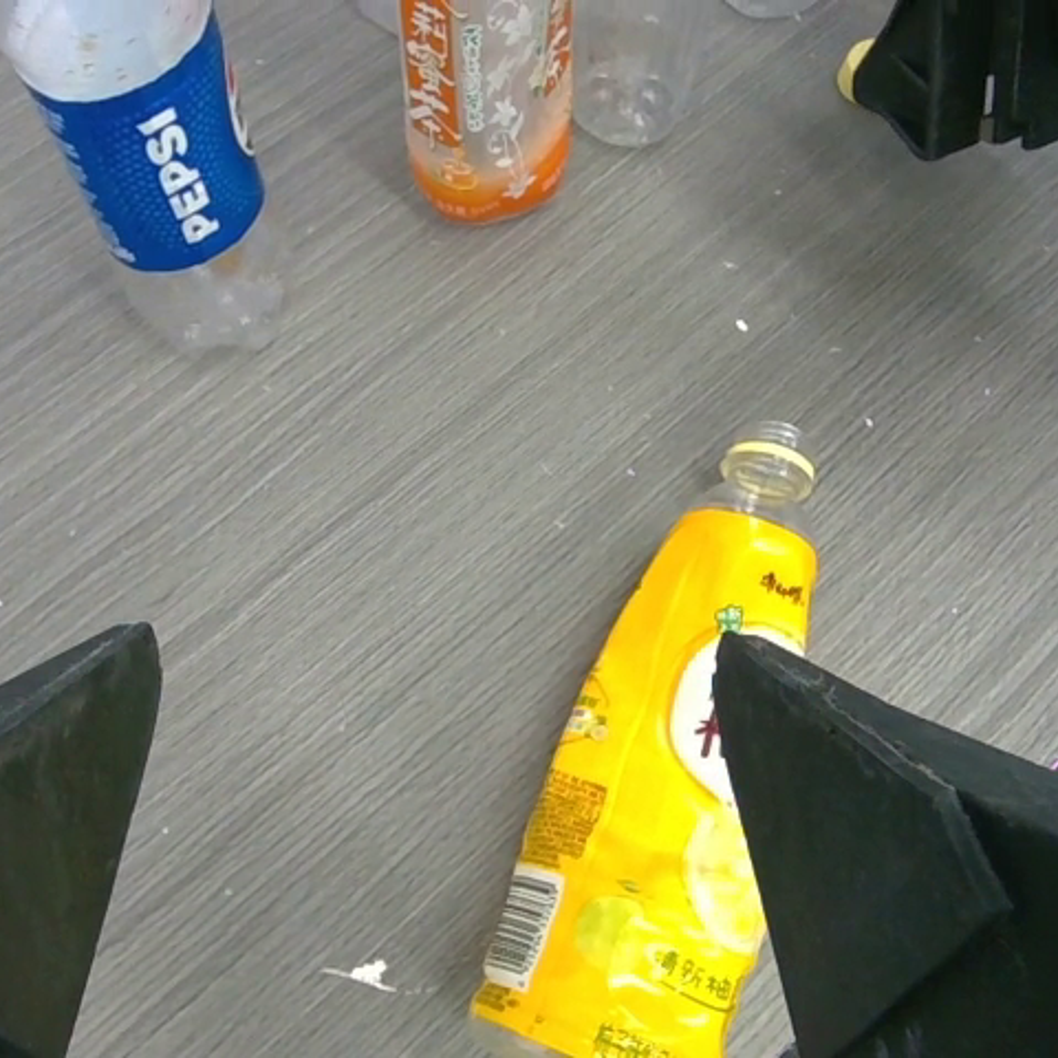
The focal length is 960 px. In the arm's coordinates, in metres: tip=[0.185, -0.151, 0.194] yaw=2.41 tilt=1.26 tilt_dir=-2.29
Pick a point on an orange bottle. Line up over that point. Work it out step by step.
Orange bottle: at (486, 56)
Where the gripper would land: (458, 795)
Gap right in the picture ≈ 0.012 m
Gap up in the picture ≈ 0.226 m
Picture right, in the arm's axes = (cos(yaw), sin(yaw)) = (cos(2.41), sin(2.41)) = (-0.744, 0.668)
Picture up, in the arm's axes = (-sin(yaw), cos(yaw)) = (-0.668, -0.744)
Move = gap right × picture right + gap up × picture up = 0.012 × (-0.744, 0.668) + 0.226 × (-0.668, -0.744) = (-0.160, -0.160) m
Target = tip + move = (0.185, -0.151) + (-0.160, -0.160) = (0.025, -0.311) m
Length of the move = √((-0.160)² + (-0.160)²) = 0.226 m
Lined up already (within 0.02 m)? 0.226 ≥ 0.02, so no
